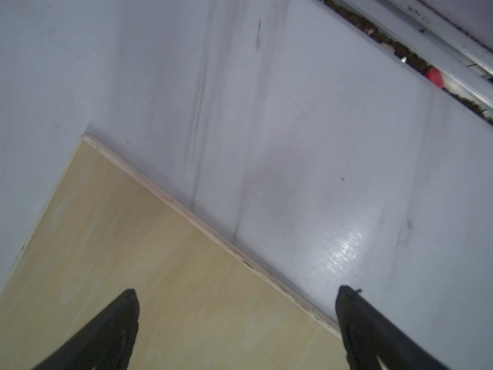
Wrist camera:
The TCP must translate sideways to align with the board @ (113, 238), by 9 centimeters left.
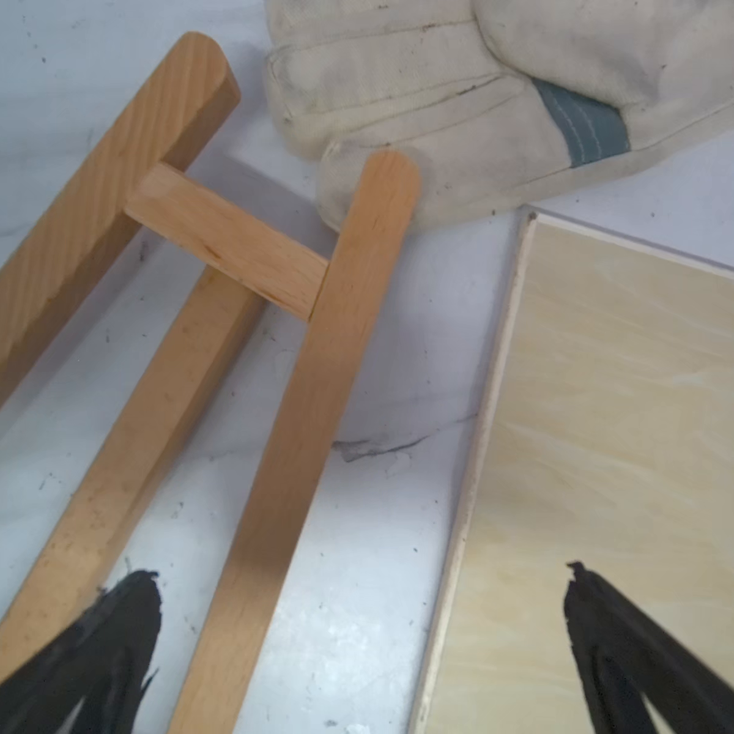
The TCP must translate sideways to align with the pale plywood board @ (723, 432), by 14 centimeters right.
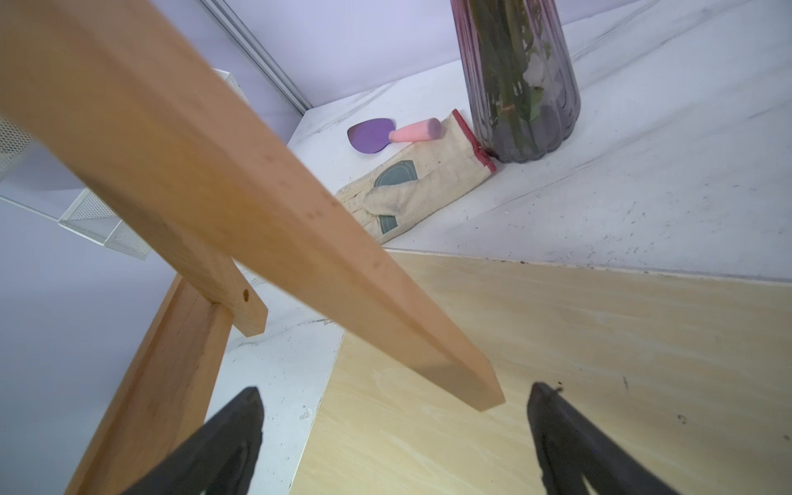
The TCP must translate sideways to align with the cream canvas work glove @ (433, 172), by 5 centimeters right.
